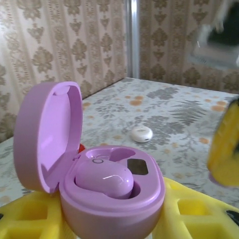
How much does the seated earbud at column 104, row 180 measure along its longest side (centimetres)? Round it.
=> 2
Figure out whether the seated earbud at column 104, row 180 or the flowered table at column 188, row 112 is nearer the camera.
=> seated earbud
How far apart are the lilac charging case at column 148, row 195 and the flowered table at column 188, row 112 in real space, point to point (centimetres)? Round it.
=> 53
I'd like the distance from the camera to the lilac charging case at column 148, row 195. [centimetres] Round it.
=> 6
